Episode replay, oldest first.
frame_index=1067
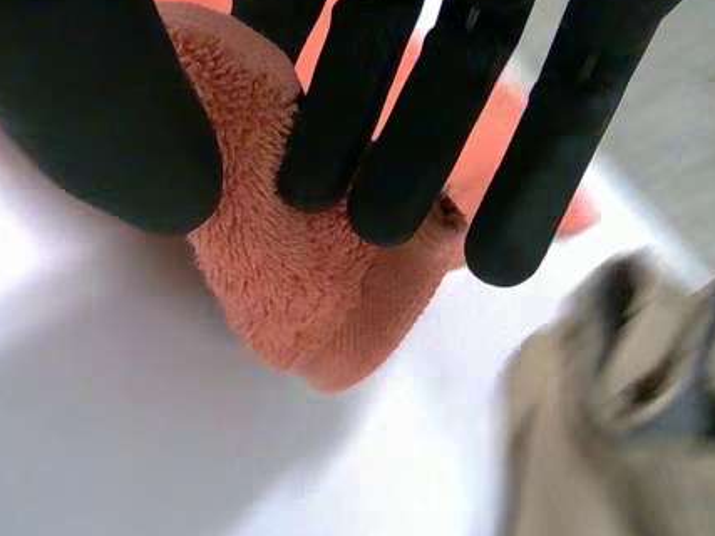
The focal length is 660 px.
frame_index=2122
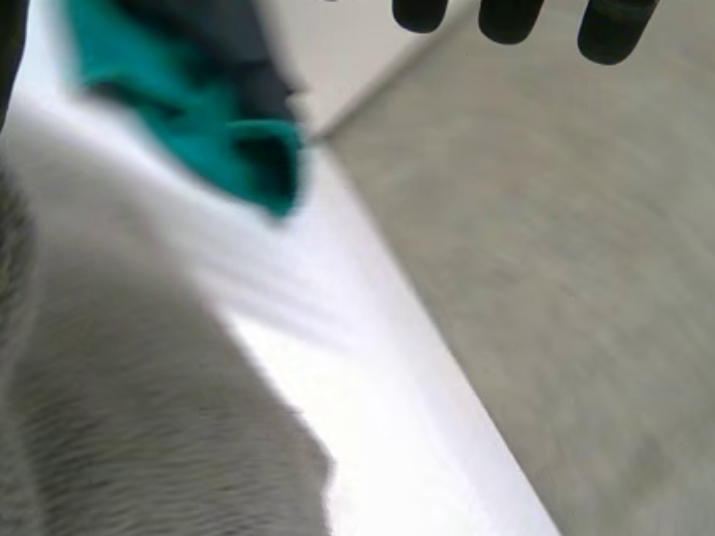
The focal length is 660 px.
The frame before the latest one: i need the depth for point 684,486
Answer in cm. 18.5 centimetres
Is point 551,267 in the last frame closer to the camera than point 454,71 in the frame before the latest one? nope
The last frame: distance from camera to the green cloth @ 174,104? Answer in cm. 46.5 centimetres
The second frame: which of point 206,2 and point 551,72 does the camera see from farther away point 551,72
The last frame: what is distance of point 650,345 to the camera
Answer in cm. 66.0 centimetres
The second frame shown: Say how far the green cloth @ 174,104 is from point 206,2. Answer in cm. 9.6 centimetres
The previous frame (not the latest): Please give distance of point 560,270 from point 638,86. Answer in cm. 25.0 centimetres
